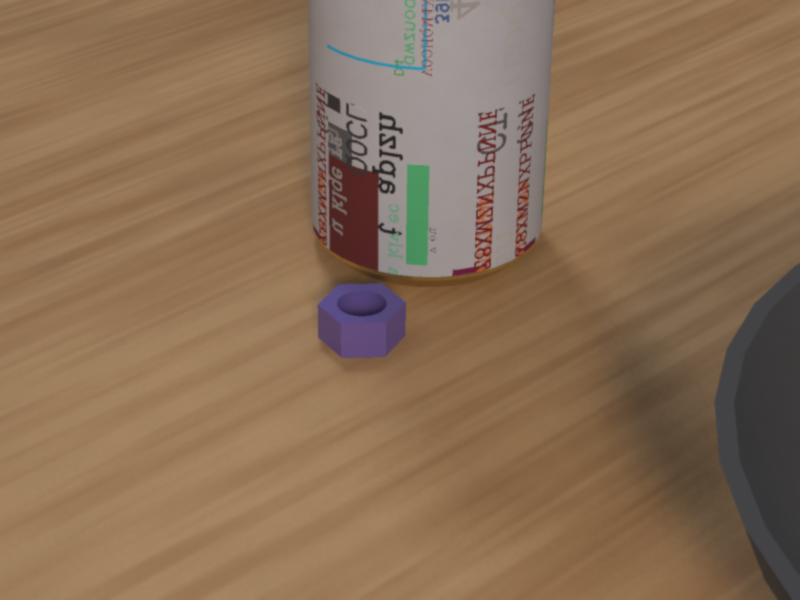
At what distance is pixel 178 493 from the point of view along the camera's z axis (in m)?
0.330

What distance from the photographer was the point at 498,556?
12.40 inches

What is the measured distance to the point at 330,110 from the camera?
0.380 metres

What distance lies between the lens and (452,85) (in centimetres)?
36.6

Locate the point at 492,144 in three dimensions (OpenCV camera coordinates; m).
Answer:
(0.020, -0.033, 0.376)

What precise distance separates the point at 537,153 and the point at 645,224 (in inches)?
1.75

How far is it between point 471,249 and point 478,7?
0.056m

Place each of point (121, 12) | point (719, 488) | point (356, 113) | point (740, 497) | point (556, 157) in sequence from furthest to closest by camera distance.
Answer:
point (121, 12)
point (556, 157)
point (356, 113)
point (719, 488)
point (740, 497)

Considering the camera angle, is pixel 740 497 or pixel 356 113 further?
pixel 356 113

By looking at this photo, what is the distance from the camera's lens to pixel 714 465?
13.34 inches

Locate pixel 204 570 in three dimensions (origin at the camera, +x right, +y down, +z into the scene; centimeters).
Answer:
(-3.4, 4.7, 31.1)

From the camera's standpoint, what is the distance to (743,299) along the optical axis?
0.392 meters

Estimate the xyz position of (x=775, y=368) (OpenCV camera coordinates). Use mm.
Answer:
(63, 11, 298)

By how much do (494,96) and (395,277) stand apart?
1.85 inches

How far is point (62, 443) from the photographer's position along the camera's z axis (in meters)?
0.343

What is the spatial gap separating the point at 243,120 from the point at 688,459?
17.8 centimetres

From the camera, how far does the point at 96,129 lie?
462 millimetres

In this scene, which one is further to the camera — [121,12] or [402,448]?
[121,12]

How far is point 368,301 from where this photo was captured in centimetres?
37.8

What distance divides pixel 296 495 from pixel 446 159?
0.085 m

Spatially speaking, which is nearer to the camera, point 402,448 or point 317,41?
point 402,448

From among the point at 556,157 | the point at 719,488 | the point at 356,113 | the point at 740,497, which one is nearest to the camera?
the point at 740,497

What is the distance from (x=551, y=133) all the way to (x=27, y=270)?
0.143 m
